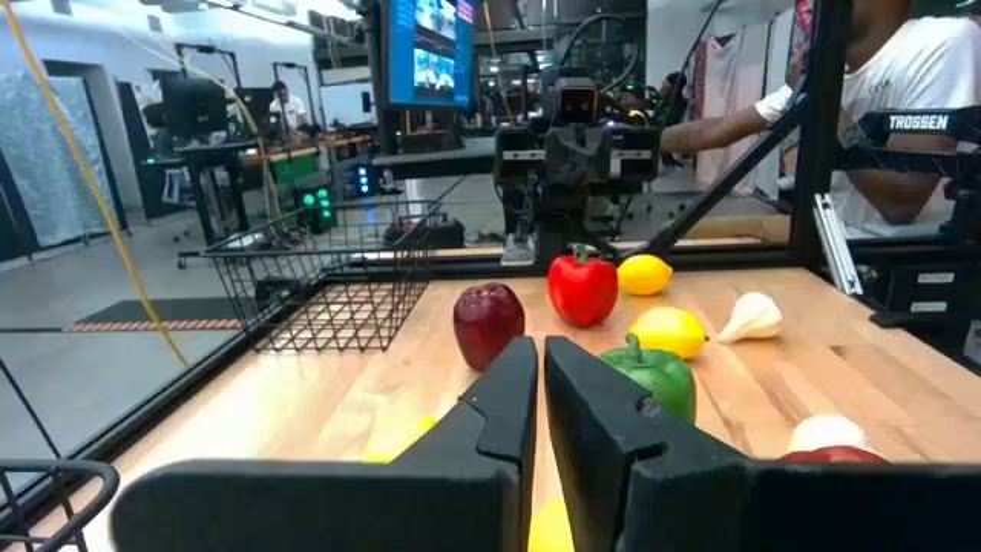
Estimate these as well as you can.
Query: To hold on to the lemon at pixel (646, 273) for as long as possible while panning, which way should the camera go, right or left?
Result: Right.
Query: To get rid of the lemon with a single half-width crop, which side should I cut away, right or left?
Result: Right.
